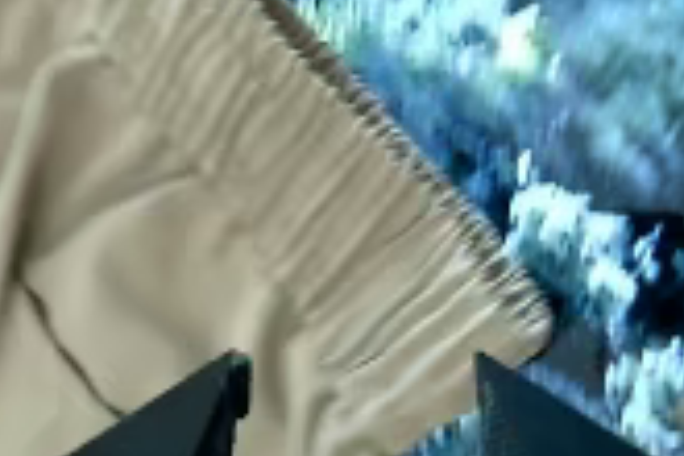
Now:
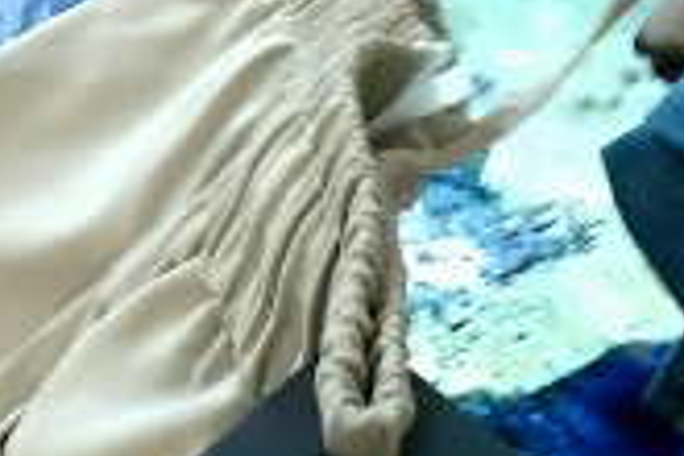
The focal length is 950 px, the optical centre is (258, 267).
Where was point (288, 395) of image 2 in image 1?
on the gripper
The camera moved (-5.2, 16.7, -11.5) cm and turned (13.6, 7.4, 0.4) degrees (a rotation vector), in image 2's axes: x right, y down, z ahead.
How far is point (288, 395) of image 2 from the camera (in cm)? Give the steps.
Match in image 1: it moves with the camera, so can't triangulate
Depth by eye ≈ 14.1 cm
